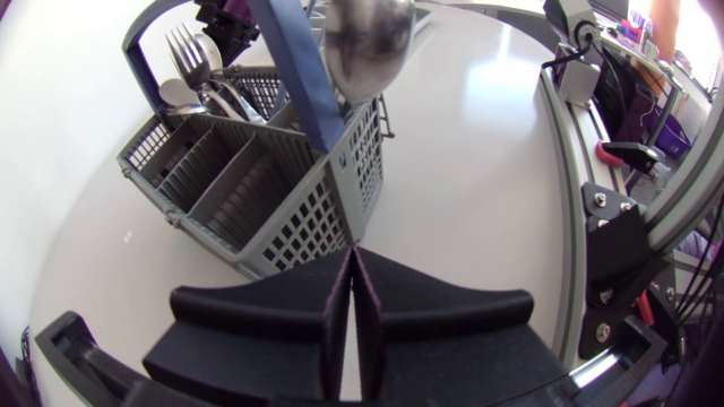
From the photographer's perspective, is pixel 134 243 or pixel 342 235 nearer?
pixel 342 235

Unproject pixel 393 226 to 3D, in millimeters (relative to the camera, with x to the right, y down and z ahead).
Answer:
(37, 38, 225)

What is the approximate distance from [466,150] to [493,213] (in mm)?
83

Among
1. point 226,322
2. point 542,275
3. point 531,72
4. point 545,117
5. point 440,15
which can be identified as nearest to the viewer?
point 226,322

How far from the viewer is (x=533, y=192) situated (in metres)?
0.219

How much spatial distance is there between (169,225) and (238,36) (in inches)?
9.87

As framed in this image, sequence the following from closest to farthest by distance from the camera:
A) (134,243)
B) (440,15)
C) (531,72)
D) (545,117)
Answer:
(134,243) < (545,117) < (531,72) < (440,15)

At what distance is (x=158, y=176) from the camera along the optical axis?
0.621 ft

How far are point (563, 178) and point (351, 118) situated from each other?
24.6 centimetres

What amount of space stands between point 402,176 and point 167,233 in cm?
28.9

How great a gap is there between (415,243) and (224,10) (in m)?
0.328

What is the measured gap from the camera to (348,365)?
15.6cm

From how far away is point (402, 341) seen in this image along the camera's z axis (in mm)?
41

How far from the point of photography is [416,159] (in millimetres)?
268

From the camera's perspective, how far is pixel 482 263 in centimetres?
18.9

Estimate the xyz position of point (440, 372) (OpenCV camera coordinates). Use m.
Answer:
(0.015, 0.032, 0.033)

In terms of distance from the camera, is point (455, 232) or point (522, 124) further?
point (522, 124)

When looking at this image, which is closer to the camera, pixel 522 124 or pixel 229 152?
pixel 229 152

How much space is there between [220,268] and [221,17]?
11.03 inches

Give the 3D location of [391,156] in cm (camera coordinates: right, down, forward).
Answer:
(4.4, -3.0, 27.7)

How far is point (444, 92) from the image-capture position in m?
0.341

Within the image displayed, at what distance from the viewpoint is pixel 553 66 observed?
10.65 inches

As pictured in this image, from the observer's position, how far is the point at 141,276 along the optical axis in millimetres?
222
